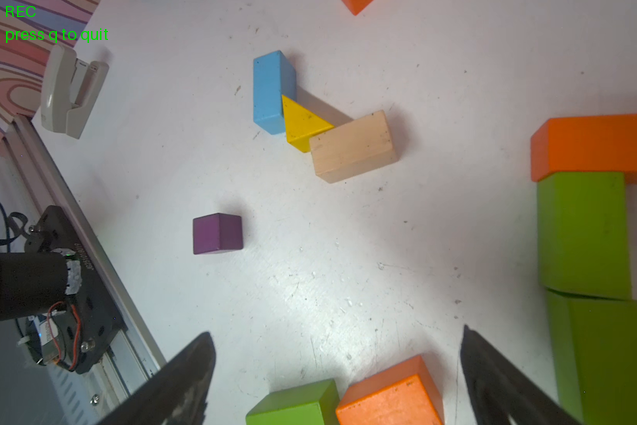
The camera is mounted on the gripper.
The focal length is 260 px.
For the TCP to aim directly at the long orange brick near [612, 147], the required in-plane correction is 15 centimeters to the right and 5 centimeters up.
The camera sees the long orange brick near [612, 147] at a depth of 14 centimeters.
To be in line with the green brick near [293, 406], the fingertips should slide 3 centimeters to the left.
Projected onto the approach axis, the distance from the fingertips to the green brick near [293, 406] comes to 4 centimeters.
